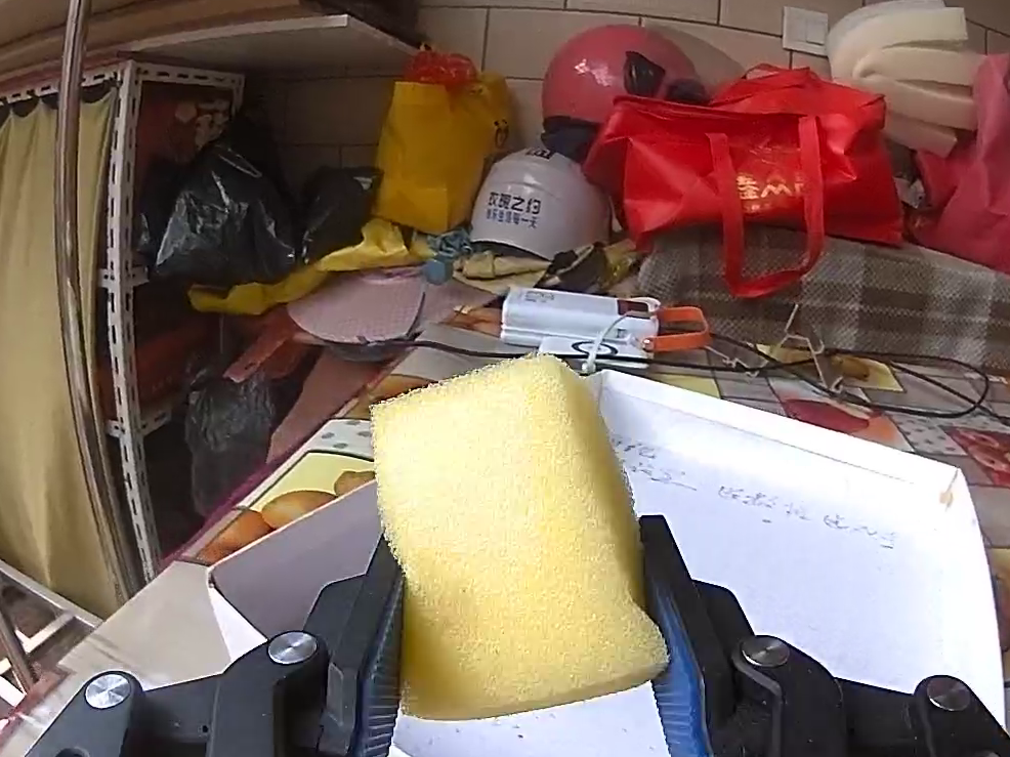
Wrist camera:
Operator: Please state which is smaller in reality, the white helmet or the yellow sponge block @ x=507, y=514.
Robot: the yellow sponge block
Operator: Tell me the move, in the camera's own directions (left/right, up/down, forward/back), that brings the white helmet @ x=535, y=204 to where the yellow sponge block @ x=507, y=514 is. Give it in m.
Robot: 0.018 m left, 0.273 m down, 0.768 m back
